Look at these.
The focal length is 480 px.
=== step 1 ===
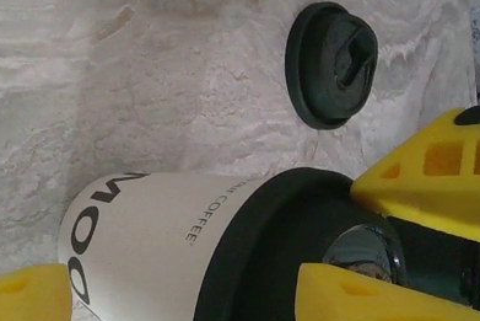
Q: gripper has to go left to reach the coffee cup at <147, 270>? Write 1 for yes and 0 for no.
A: 1
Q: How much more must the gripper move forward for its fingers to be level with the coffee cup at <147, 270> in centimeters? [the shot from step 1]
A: 4.4
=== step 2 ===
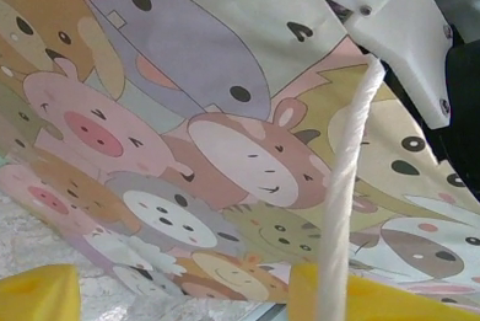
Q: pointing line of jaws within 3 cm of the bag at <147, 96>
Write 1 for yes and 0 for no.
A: 1
